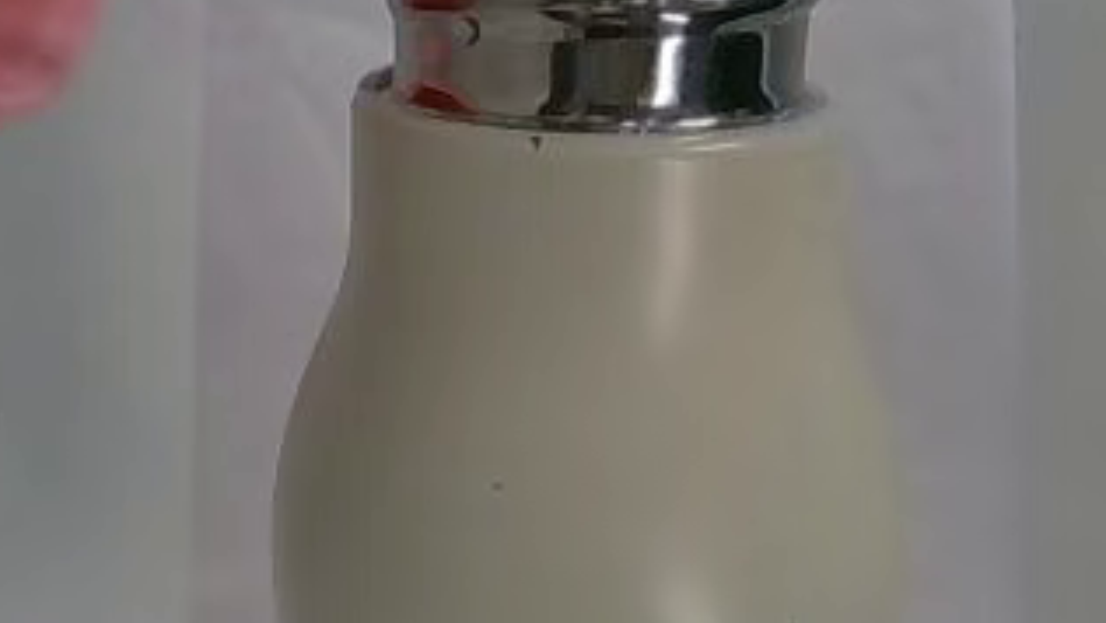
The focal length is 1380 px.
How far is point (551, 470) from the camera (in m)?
0.120
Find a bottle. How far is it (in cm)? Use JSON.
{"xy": [589, 516], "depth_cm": 12.0}
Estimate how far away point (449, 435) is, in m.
0.122
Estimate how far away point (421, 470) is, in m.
0.124
